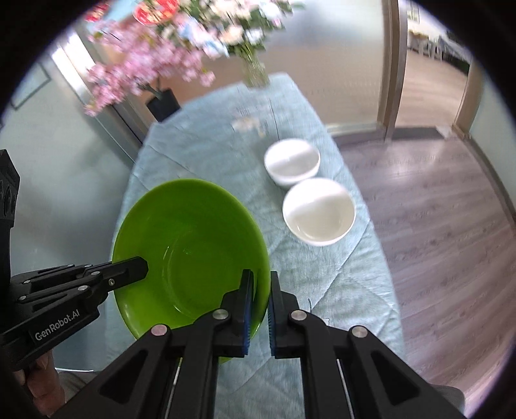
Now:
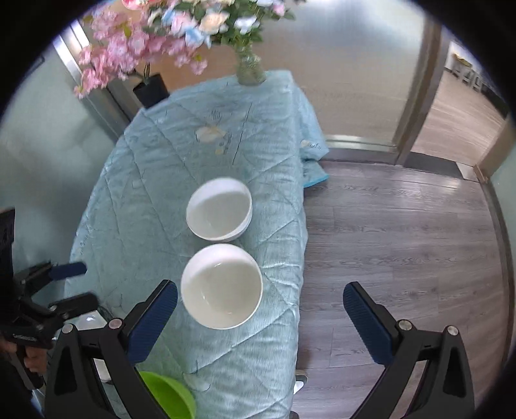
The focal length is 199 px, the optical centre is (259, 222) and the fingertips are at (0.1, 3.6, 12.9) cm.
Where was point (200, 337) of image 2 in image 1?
[305, 274]
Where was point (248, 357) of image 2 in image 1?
[355, 272]
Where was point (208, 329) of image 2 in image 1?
[311, 262]
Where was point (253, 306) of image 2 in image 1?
[349, 223]
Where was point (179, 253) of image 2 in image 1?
[259, 210]
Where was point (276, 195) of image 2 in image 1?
[325, 152]
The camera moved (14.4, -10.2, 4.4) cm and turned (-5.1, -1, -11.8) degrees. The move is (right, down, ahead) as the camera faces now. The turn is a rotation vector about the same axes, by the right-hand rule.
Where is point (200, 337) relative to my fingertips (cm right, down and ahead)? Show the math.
Match in image 1: (305, 274)
Lens distortion: too large to triangulate
Depth ≈ 24.0 cm
Right of the camera ≈ -8.5 cm
Down from the camera ≈ 16.3 cm
Offset = (right, down, depth) - fingertips = (-8.5, 16.3, 24.0) - (0.1, 3.6, 12.9) = (-8.6, 12.7, 11.1) cm
Is that point where the fingertips would close? no
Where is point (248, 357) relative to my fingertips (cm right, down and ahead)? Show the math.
Match in image 1: (355, 272)
Lens distortion: too large to triangulate
Depth ≈ 21.9 cm
Right of the camera ≈ -1.5 cm
Down from the camera ≈ 17.9 cm
Offset = (right, down, depth) - fingertips = (-1.5, 17.9, 21.9) - (0.1, 3.6, 12.9) = (-1.6, 14.3, 9.0) cm
Is that point where the fingertips would close? no
